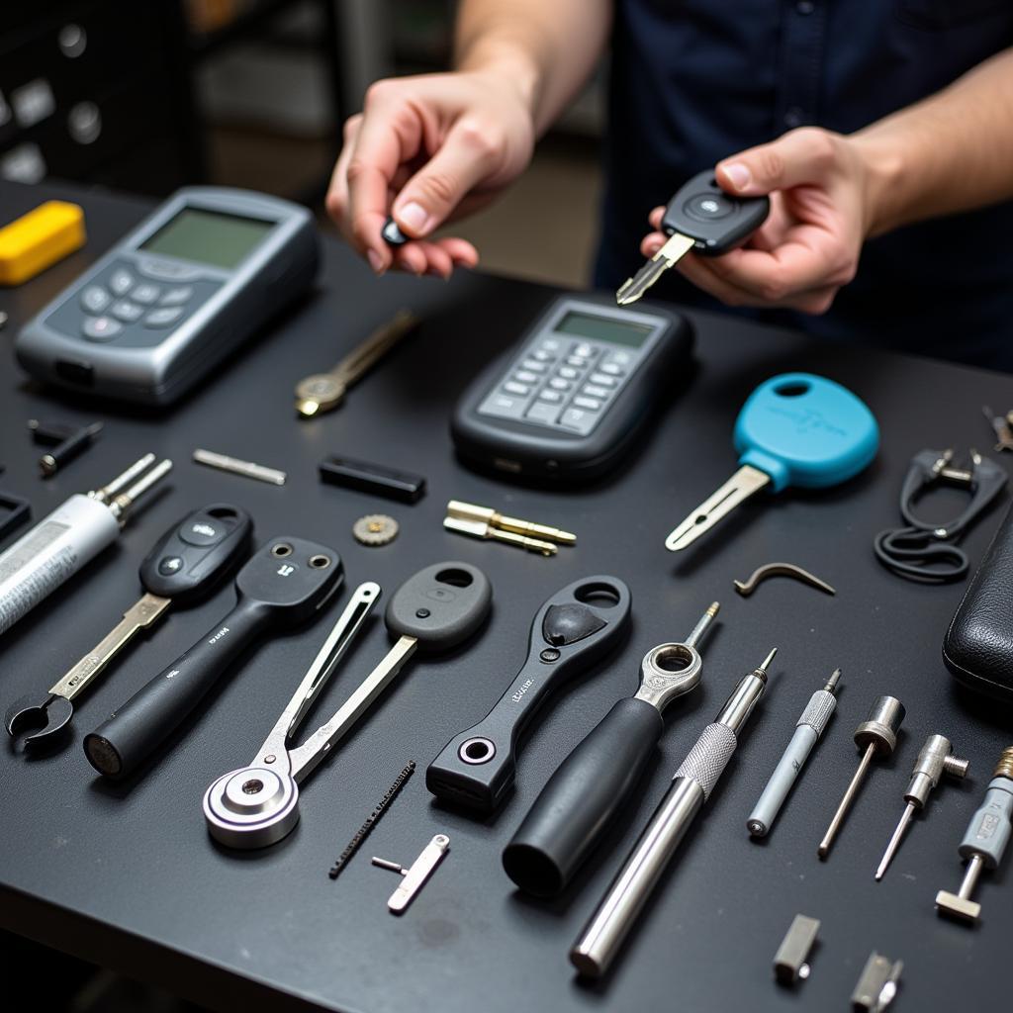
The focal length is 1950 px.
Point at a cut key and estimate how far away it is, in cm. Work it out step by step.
Location: (162, 589)
Edges: (16, 734), (241, 509)
Span in the image = √((241 - 16)² + (734 - 509)²) = 318 px
True span ≈ 13.3 cm
Distance = focal length · true span / span in the image = 1950 · 13.3 / 318 = 81.6 cm
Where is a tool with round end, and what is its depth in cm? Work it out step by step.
Location: (667, 830)
Edges: (582, 972), (773, 650)
Span in the image = √((773 - 582)² + (972 - 650)²) = 374 px
True span ≈ 13.4 cm
Distance = focal length · true span / span in the image = 1950 · 13.4 / 374 = 69.9 cm
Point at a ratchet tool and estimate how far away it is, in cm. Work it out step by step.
Location: (601, 772)
Edges: (520, 887), (717, 603)
Span in the image = √((717 - 520)² + (887 - 603)²) = 346 px
True span ≈ 12.5 cm
Distance = focal length · true span / span in the image = 1950 · 12.5 / 346 = 70.4 cm
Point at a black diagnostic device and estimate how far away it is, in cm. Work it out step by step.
Location: (573, 390)
Edges: (461, 455), (686, 322)
Span in the image = √((686 - 461)² + (455 - 322)²) = 261 px
True span ≈ 12.1 cm
Distance = focal length · true span / span in the image = 1950 · 12.1 / 261 = 90.4 cm
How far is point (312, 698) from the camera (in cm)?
76.3
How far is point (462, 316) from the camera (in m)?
1.011
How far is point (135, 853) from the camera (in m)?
0.709
